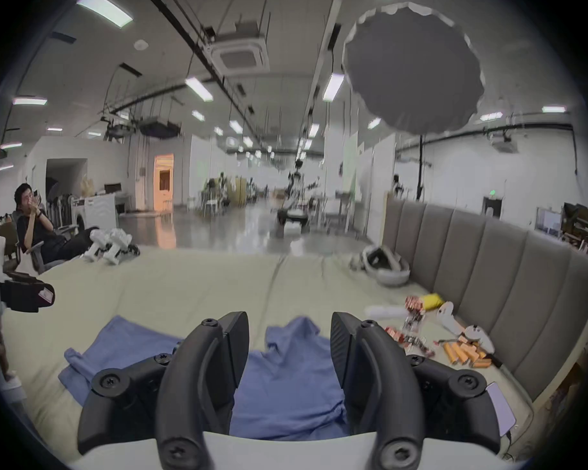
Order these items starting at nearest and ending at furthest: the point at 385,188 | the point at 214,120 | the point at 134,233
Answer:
1. the point at 385,188
2. the point at 134,233
3. the point at 214,120

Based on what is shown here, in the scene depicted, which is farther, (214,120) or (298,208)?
(214,120)

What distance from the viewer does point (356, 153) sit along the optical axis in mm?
3465

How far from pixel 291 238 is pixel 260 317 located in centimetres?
286.7

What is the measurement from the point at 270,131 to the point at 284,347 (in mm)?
8353

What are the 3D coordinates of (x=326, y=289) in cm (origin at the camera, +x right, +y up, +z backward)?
(12.5, -20.5, -66.3)

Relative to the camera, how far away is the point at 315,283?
27.66 inches

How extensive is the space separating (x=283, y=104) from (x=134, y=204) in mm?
7088

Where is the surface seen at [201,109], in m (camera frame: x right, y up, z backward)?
(-3.627, 4.998, -5.551)

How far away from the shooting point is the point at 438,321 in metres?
0.44

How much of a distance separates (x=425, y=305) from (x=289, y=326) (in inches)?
18.44

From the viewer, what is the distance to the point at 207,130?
246.83 inches

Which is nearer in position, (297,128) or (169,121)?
(169,121)

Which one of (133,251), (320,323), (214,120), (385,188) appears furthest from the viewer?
(214,120)

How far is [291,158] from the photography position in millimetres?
7054

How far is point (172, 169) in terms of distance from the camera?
599.3cm

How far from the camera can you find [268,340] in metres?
0.39

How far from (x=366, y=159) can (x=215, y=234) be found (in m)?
3.48

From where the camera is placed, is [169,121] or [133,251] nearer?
[133,251]

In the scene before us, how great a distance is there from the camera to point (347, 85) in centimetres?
478.5

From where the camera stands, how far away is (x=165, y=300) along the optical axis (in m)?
0.48

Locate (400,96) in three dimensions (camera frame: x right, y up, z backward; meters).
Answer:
(0.616, 0.797, -0.739)

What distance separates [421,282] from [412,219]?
0.29 m
